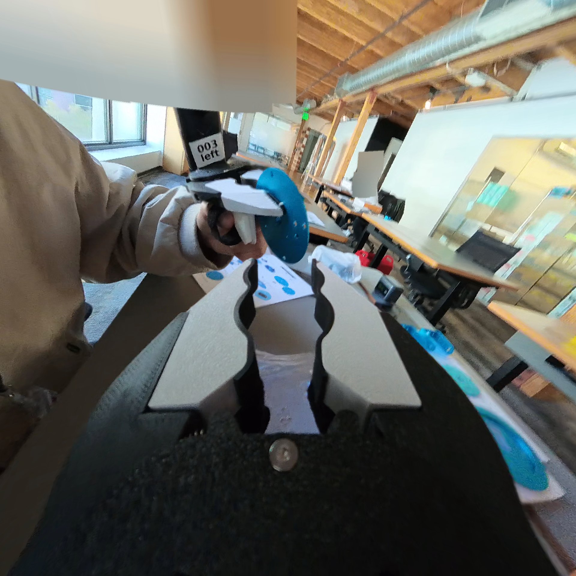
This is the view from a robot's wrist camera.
<question>whats closer to the camera pixel (144, 574) or pixel (471, 23)</question>
<answer>pixel (144, 574)</answer>
<question>How much distance separates the camera from pixel (110, 431) in feet?</question>
<answer>0.2</answer>
<question>Can you tell if pixel (550, 225) is closer to the camera than pixel (352, 337)? (Y/N)</question>
<answer>N.</answer>
<question>Pixel (547, 103) — depth in feet?</question>
<answer>11.6</answer>
<question>What distance separates pixel (393, 235) from the camera in feet?</question>
<answer>6.3</answer>
